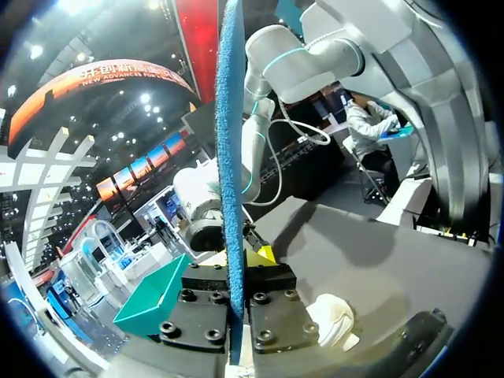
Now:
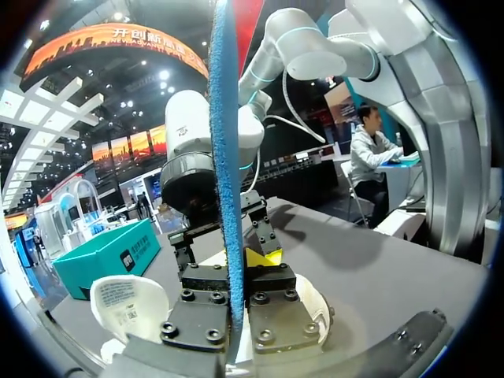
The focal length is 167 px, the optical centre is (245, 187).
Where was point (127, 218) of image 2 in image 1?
[151, 244]
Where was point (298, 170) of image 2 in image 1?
[303, 155]
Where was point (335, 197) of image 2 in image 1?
[345, 170]
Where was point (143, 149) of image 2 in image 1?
[147, 173]
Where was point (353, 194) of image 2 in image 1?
[361, 167]
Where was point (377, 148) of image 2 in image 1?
[373, 119]
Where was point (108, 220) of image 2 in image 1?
[133, 251]
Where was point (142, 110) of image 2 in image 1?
[134, 137]
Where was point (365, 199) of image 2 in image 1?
[374, 170]
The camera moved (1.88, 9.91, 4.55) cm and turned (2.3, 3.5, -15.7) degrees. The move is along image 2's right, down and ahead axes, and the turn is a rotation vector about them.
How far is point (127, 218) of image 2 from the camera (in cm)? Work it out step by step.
Same point in image 1: (151, 244)
Lens distortion: too large to triangulate
Depth by eye ≈ 466.3 cm
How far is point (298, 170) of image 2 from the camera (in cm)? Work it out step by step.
Same point in image 1: (303, 155)
Lens distortion: small
Without the rotation = (303, 155) rotated by (-2.3, -3.5, 15.7) degrees = (297, 177)
Shift in y = 177 − 170 = 7 px, too small to triangulate
Depth by eye ≈ 242.1 cm
